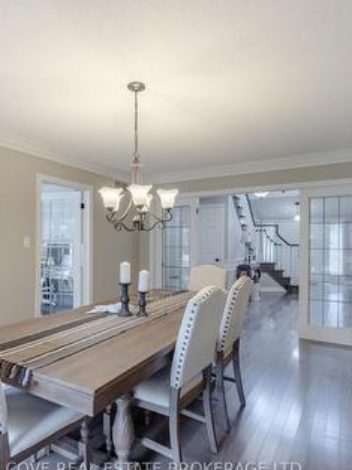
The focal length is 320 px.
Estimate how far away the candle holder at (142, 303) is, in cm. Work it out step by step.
Opposite edges: (142, 291), (142, 316)
Real size ≈ 18.9 cm
Size in the image = 316 − 291 = 25 px
Depth = focal length × real size / size in the image = 320 × 18.9 / 25 = 241.9 cm
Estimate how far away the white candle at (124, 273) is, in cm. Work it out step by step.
Opposite edges: (125, 260), (124, 284)
Real size ≈ 17.1 cm
Size in the image = √((125 − 124)² + (284 − 260)²) = 24 px
Depth = focal length × real size / size in the image = 320 × 17.1 / 24 = 228.0 cm
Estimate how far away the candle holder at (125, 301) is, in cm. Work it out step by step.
Opposite edges: (124, 283), (125, 316)
Real size ≈ 25.5 cm
Size in the image = √((125 − 124)² + (316 − 283)²) = 33 px
Depth = focal length × real size / size in the image = 320 × 25.5 / 33 = 247.3 cm
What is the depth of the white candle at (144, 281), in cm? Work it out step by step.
Opposite edges: (144, 269), (142, 292)
Real size ≈ 17.1 cm
Size in the image = √((144 − 142)² + (292 − 269)²) = 23 px
Depth = focal length × real size / size in the image = 320 × 17.1 / 23 = 237.9 cm
